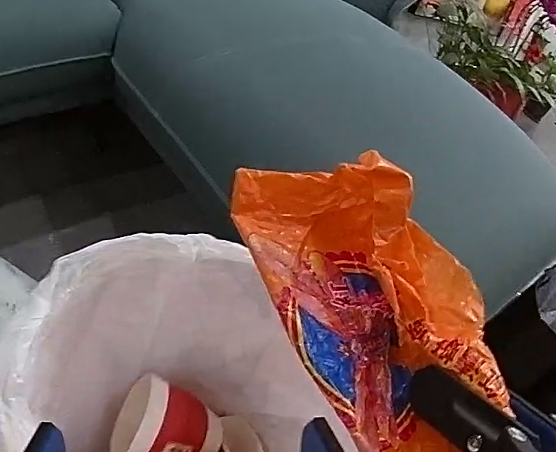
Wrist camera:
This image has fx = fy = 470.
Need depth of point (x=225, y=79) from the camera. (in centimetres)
66.2
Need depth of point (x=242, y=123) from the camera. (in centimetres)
61.6
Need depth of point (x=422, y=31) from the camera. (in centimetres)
172.2
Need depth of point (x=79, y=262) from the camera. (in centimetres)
26.2
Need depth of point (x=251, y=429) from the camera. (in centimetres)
41.3
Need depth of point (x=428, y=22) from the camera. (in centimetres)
172.8
